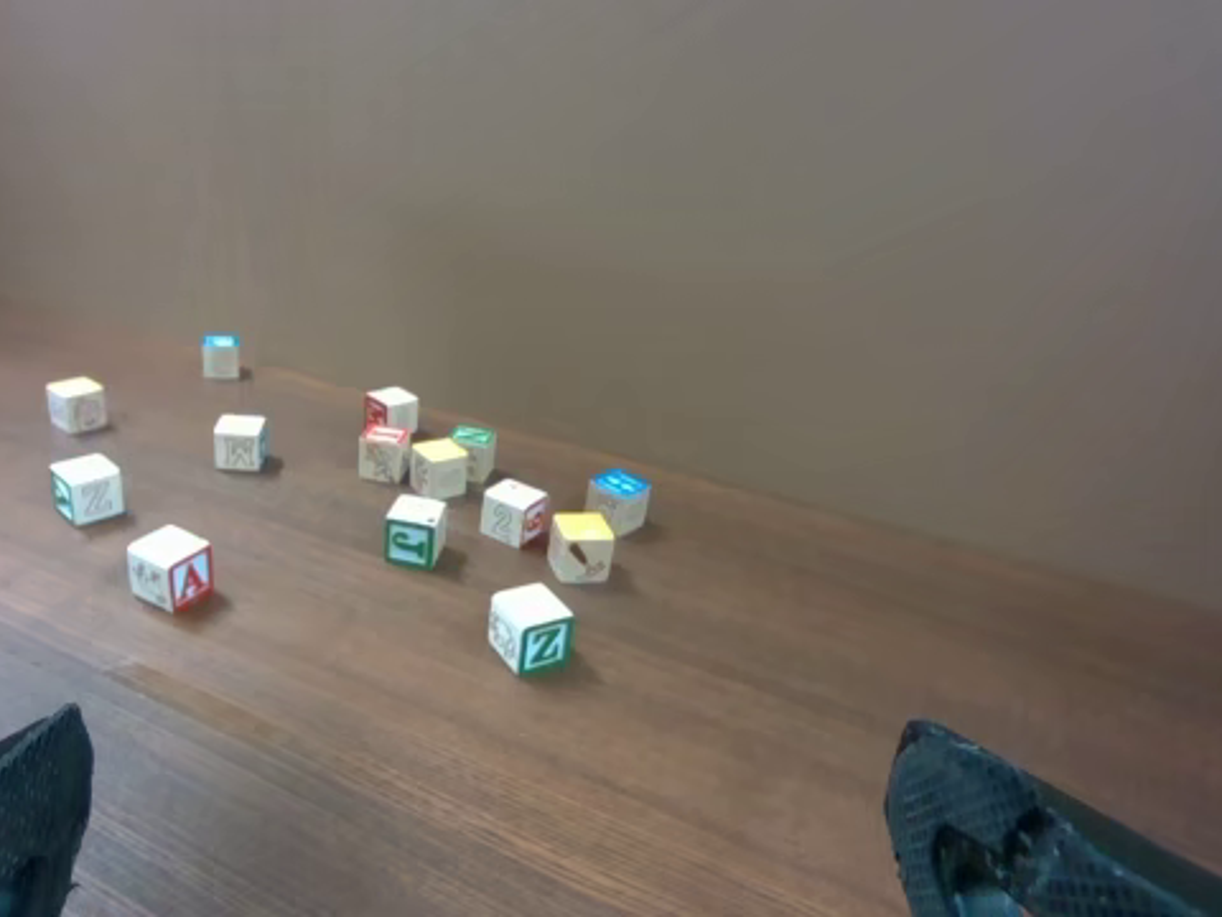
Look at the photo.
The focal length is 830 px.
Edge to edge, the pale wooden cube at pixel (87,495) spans 4 centimetres.
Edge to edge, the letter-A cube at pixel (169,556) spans 4 centimetres.
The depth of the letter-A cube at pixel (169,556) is 41 centimetres.
